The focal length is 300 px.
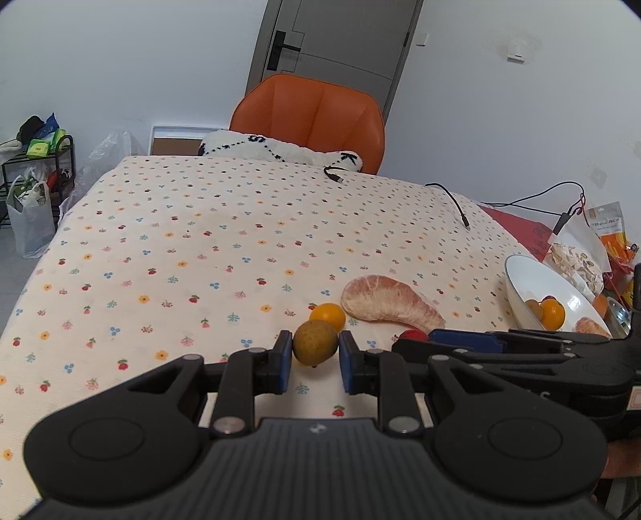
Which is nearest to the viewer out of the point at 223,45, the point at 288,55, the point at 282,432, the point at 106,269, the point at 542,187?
the point at 282,432

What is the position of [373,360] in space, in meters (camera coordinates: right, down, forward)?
(0.020, 0.034, 0.105)

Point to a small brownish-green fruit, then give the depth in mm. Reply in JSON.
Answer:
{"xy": [315, 347], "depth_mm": 141}

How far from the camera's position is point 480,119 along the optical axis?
1.03m

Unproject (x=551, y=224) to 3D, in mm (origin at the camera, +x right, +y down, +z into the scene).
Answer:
(798, -146, 782)

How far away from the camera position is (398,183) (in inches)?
21.88

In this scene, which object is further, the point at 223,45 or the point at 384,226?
the point at 223,45

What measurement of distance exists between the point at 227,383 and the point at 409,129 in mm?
1713

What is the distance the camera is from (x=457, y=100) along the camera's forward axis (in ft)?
3.73

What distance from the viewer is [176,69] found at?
3.774 ft

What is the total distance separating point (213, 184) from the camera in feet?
1.16

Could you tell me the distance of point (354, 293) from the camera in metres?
0.23

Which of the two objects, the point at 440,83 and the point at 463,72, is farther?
the point at 440,83

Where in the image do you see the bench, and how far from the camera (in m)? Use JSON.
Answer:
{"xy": [168, 224], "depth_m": 0.260}

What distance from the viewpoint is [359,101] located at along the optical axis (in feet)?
2.70

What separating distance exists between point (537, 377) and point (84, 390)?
0.719 feet

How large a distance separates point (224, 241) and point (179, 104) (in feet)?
4.81

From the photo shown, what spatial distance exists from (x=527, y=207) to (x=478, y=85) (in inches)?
24.03

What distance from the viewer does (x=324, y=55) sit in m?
1.33
